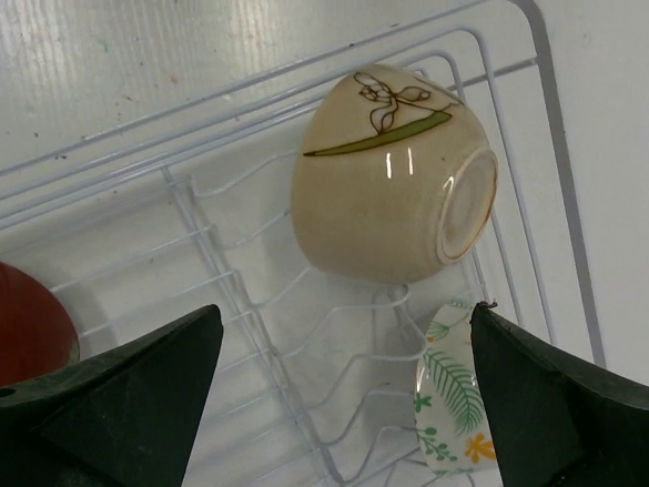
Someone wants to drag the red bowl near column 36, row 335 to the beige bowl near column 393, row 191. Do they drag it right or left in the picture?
Right.
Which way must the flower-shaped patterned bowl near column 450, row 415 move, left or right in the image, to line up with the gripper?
Left.
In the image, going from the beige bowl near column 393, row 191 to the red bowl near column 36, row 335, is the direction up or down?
Down.
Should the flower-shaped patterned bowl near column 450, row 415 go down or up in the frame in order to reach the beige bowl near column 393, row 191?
Up.
